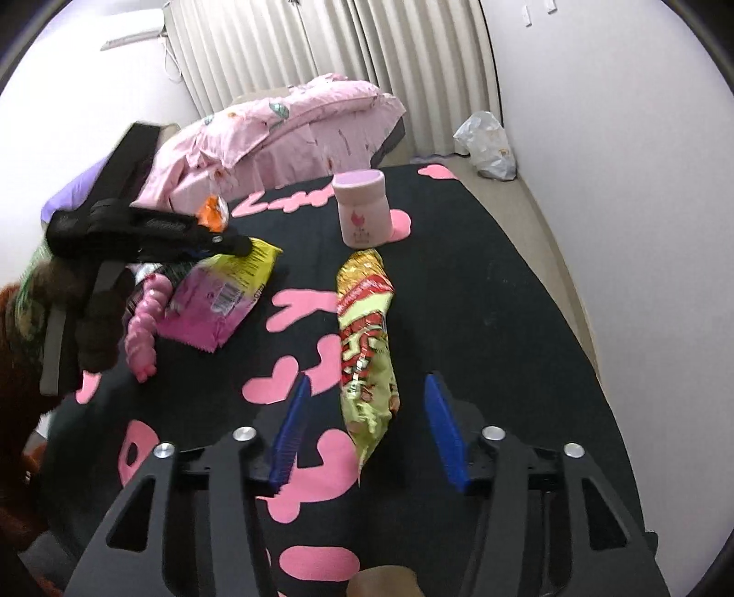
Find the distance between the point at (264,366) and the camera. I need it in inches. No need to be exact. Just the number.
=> 7
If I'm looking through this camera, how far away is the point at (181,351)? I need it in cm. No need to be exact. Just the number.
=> 21
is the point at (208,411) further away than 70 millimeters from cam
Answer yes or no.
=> Yes.
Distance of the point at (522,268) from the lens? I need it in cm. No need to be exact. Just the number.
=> 22
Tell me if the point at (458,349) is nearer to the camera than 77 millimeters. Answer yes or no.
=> No.
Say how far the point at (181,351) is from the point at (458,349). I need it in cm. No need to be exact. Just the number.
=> 22
